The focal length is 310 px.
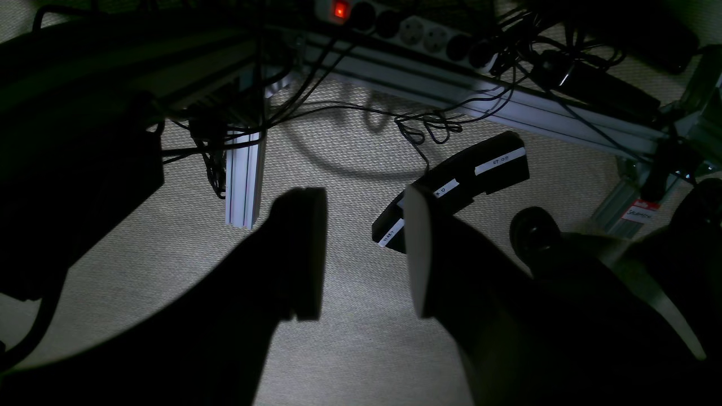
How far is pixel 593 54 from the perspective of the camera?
51.4 centimetres

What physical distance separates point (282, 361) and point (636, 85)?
3.659 ft

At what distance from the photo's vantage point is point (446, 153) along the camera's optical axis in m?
0.639

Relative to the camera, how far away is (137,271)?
0.780m

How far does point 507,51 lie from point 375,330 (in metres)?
0.766

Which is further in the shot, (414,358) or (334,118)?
(414,358)

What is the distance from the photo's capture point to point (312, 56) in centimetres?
45.4

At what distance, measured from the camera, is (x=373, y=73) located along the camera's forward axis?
47.4 centimetres

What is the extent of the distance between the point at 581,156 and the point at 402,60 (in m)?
0.435

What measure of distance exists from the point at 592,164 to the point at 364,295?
60.8 centimetres

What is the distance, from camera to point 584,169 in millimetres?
640

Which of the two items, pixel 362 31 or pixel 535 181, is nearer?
pixel 362 31

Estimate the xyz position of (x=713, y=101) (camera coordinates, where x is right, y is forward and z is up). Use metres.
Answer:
(0.598, 0.512, 0.173)

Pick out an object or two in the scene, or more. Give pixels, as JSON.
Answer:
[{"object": "red light", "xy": [340, 10]}]

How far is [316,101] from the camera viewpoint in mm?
576

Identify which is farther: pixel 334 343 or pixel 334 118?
pixel 334 343

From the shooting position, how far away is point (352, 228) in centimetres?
73.0

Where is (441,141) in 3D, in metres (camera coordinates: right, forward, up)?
(0.161, 0.625, 0.125)
